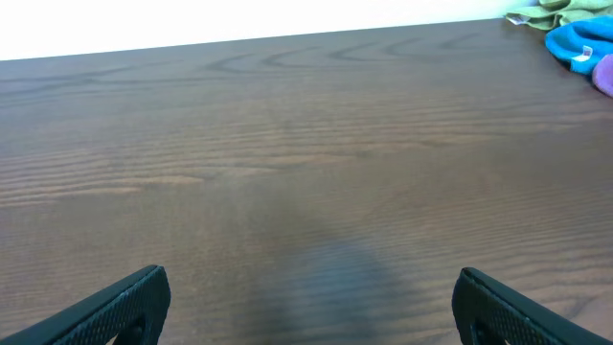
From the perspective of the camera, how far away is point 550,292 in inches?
9.05

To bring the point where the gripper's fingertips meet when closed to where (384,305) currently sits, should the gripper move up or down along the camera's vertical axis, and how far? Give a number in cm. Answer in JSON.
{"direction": "down", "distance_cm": 6.2}

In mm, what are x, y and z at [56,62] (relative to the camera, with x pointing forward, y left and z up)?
(503, 411, 180)

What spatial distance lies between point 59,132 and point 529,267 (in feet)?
1.664

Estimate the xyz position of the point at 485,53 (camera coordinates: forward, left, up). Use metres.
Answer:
(0.516, -0.296, 0.200)

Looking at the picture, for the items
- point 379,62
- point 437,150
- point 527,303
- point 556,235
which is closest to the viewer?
point 527,303

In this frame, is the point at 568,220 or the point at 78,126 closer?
the point at 568,220

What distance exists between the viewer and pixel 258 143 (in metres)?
0.354

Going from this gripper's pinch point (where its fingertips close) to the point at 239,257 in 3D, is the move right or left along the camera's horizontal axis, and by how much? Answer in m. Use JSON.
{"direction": "left", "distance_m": 0.055}

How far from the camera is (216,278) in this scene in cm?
24.0

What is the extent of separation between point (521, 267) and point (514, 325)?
0.219m

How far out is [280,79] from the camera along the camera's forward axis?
0.458 meters

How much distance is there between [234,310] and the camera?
0.731ft

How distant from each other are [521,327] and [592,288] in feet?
0.795

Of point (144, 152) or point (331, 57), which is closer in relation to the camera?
point (144, 152)

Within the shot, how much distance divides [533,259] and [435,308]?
0.324 feet

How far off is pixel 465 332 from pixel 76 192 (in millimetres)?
350

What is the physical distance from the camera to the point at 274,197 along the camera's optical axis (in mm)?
297

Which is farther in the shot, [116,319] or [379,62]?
[379,62]

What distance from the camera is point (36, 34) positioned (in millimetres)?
500

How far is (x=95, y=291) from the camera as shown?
23.3 cm

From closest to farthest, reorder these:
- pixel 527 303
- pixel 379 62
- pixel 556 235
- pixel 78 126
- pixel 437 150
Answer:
pixel 527 303 < pixel 556 235 < pixel 437 150 < pixel 78 126 < pixel 379 62

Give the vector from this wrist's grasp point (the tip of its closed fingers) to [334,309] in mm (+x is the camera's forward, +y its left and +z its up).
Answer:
(128, -20, -64)

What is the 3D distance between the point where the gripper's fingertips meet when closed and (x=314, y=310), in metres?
0.144

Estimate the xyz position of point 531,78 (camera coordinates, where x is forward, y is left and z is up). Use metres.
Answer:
(0.457, -0.331, 0.141)

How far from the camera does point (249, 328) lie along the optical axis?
21.4 cm

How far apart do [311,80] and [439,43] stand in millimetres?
261
